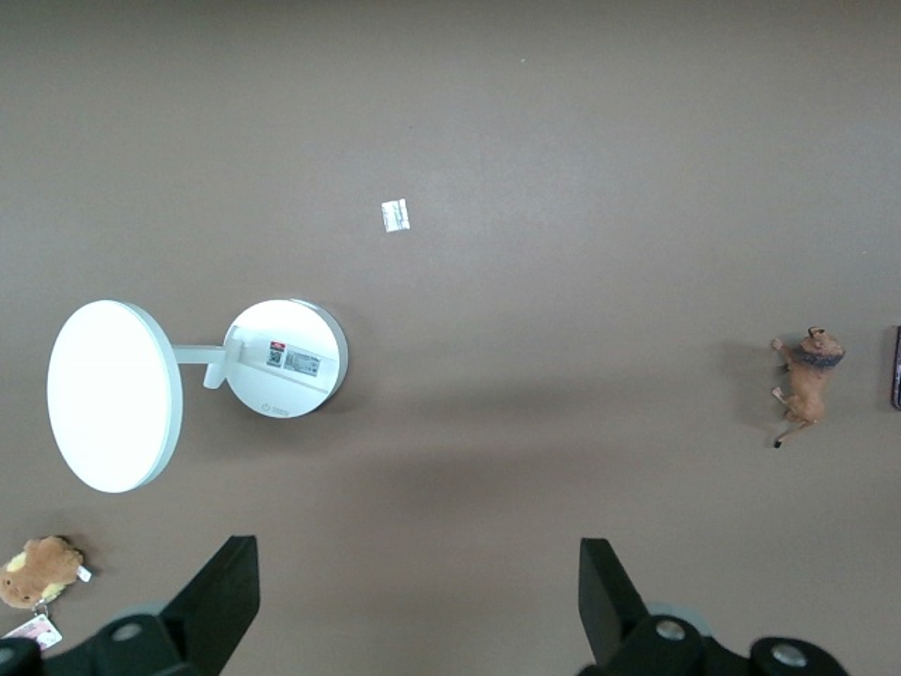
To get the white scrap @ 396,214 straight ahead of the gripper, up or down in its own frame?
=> up
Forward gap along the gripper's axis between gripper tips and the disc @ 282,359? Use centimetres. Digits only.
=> 37.5
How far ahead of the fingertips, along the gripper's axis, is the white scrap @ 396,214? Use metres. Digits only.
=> 0.397
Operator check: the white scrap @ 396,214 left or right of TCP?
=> left
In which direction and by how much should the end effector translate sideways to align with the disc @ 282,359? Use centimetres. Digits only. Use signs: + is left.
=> +16.0
